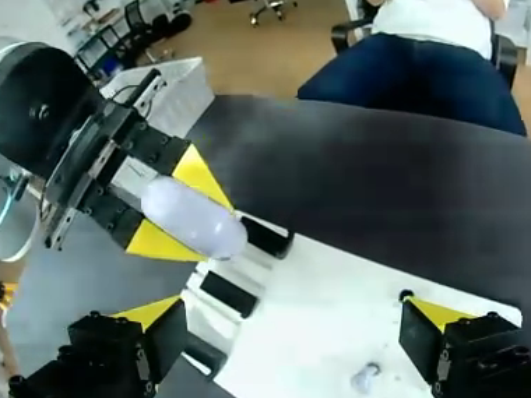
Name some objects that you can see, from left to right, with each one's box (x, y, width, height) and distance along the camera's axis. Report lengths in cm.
1. small clear plastic object: [141, 176, 106, 84]; 12.7 cm
2. small clear plastic object: [351, 363, 30, 32]; 16.4 cm

